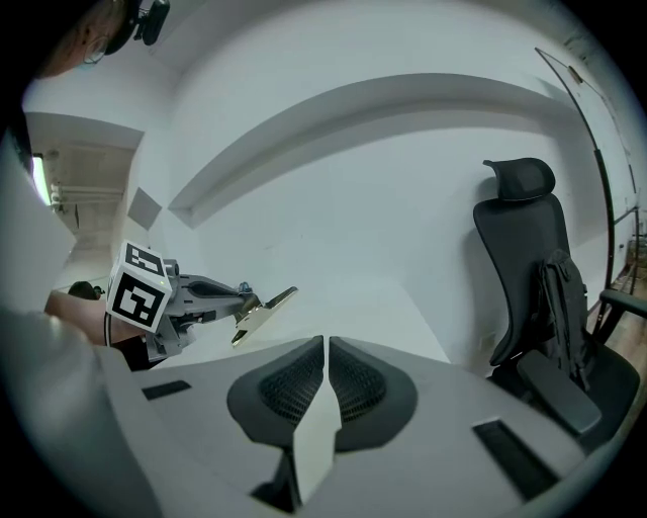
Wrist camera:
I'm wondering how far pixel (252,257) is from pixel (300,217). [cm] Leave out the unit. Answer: 34.8
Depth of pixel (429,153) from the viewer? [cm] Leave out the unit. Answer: 49.3
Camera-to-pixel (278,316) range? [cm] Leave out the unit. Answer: 64.3
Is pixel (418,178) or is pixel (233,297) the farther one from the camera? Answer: pixel (418,178)
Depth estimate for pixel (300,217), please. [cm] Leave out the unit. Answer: 67.2
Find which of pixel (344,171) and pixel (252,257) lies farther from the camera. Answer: pixel (252,257)
